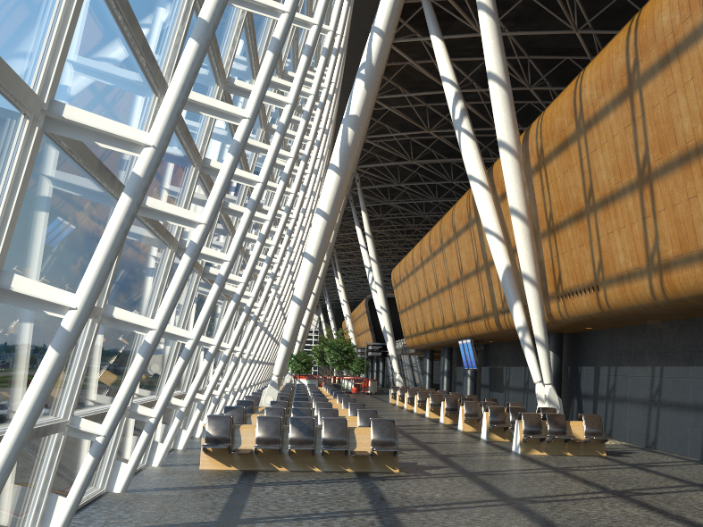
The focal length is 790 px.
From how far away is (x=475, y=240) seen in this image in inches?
1079

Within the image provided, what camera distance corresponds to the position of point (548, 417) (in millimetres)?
16422

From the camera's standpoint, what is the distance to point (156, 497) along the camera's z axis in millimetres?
9736

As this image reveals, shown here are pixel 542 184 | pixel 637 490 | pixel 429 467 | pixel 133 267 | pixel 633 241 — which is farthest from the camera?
pixel 542 184

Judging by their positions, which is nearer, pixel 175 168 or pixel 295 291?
pixel 175 168

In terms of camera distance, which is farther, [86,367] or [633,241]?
[633,241]

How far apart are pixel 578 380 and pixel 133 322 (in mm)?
18368

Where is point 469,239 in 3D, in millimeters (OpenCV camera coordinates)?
(4205, -831, 28255)

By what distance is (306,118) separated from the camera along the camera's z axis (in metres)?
13.6

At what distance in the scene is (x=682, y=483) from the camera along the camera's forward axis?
12154mm

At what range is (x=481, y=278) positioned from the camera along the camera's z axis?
27511mm

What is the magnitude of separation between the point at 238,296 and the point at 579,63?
33.9 metres

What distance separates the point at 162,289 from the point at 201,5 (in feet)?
11.8

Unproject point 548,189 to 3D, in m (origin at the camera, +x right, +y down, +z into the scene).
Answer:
(4.83, -1.80, 19.52)

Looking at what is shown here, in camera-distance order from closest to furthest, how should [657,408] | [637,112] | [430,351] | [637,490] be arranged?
[637,490]
[637,112]
[657,408]
[430,351]

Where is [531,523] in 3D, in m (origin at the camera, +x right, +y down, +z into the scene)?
(2.04, 2.93, 8.53)

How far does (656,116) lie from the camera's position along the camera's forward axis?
13.7 metres

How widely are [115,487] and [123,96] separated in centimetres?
543

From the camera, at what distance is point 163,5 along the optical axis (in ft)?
24.5

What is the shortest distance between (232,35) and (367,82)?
30.6 ft

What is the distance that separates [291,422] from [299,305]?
24.9 ft

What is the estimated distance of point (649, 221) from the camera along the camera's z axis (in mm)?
14509

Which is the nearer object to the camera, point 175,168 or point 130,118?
point 130,118
